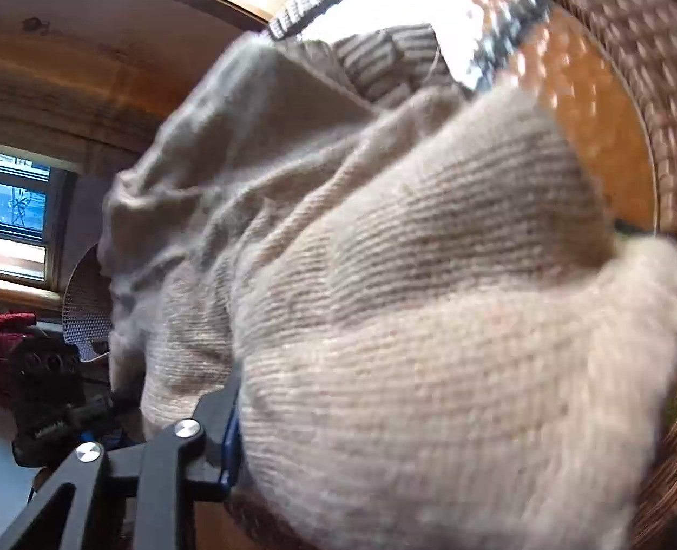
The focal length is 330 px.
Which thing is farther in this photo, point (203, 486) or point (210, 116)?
point (210, 116)

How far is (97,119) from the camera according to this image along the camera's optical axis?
2.823 feet

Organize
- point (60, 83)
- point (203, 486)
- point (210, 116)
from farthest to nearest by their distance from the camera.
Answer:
point (60, 83) → point (210, 116) → point (203, 486)

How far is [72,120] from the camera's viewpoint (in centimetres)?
80.9

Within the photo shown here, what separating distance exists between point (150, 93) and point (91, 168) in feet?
1.35

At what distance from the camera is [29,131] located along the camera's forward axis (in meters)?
0.75

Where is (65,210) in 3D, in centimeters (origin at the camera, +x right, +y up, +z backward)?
(-145.3, 36.6, -134.0)

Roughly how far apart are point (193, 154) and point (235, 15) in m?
1.11

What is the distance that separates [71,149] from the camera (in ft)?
2.97

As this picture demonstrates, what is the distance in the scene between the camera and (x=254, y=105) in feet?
0.45

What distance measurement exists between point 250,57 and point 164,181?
0.09 meters

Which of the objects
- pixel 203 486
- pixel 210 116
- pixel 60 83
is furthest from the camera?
pixel 60 83

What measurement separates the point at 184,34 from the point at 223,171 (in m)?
1.15

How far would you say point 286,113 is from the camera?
0.436 feet

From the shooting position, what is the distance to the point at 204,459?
7.3 cm

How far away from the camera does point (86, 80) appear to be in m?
0.74

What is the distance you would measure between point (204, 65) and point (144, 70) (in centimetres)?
22.6

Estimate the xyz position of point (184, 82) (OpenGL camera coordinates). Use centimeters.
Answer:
(-55.5, 73.6, -101.0)

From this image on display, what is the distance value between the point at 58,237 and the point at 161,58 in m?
1.30

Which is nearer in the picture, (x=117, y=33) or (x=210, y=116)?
(x=210, y=116)

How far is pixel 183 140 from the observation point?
161 millimetres

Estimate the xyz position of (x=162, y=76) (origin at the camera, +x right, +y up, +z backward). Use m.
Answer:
(-0.619, 0.744, -0.946)
